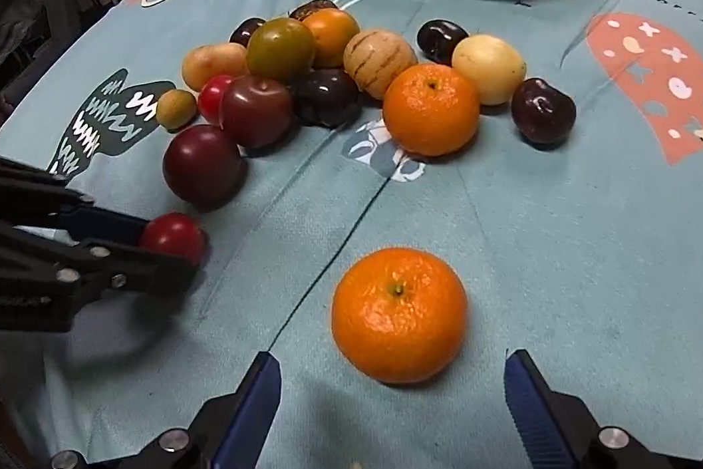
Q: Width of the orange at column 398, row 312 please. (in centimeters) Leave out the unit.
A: 4.3
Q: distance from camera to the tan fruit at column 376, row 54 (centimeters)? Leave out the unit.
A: 18.6
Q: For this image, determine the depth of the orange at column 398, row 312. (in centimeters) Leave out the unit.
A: 12.1
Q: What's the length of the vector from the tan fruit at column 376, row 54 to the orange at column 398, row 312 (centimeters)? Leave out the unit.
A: 13.3
